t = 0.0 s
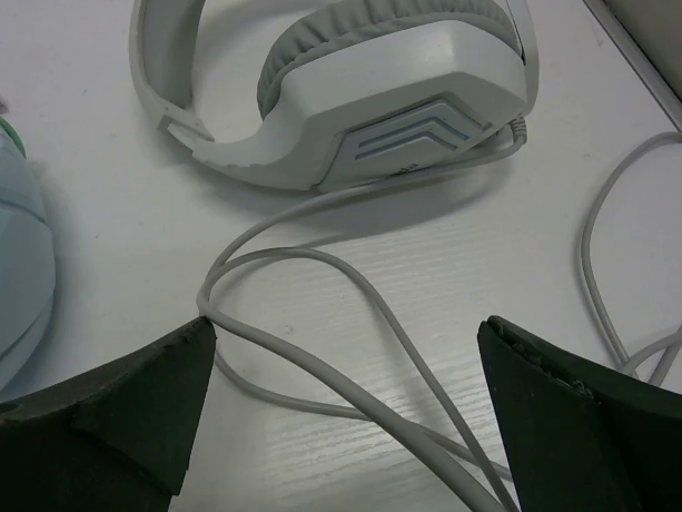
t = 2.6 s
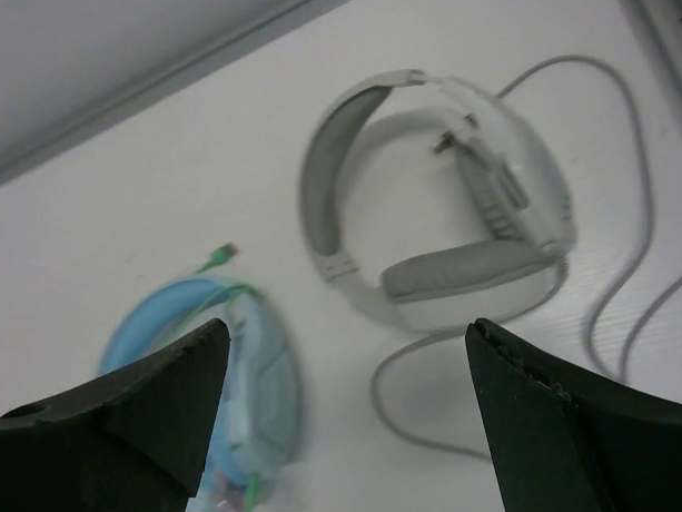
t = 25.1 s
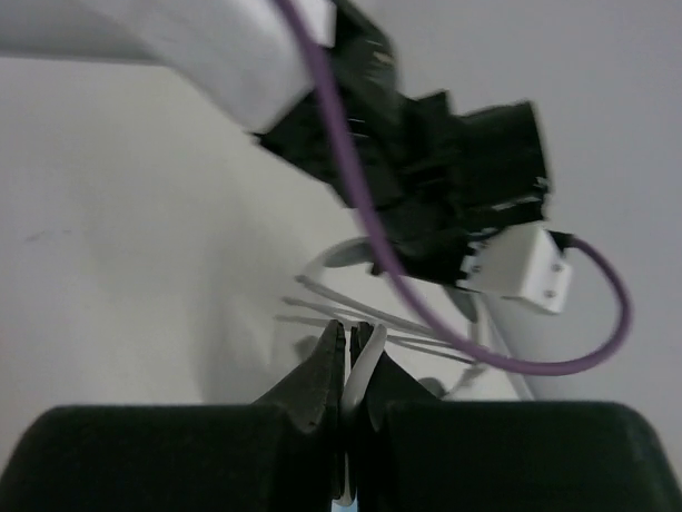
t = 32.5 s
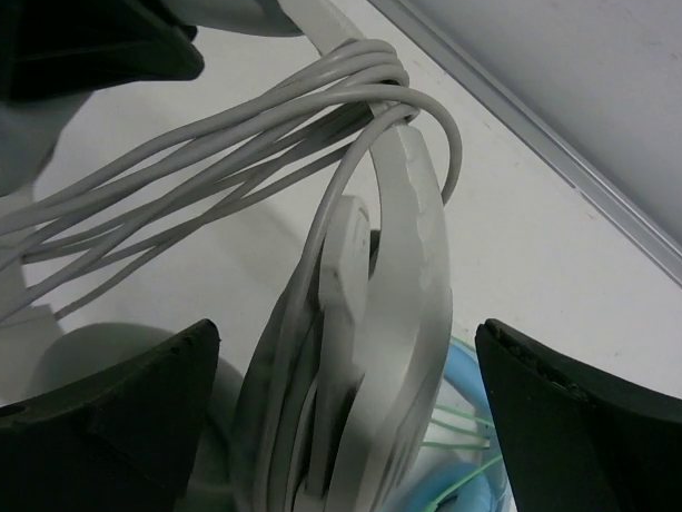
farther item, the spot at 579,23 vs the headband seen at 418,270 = The spot at 579,23.
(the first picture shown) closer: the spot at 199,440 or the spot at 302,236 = The spot at 199,440.
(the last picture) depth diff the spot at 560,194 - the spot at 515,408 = 382 mm.
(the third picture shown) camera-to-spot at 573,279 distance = 680 mm.
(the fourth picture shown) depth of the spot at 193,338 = 122 mm.
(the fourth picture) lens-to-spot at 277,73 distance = 505 mm.
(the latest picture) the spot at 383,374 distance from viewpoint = 114 mm.
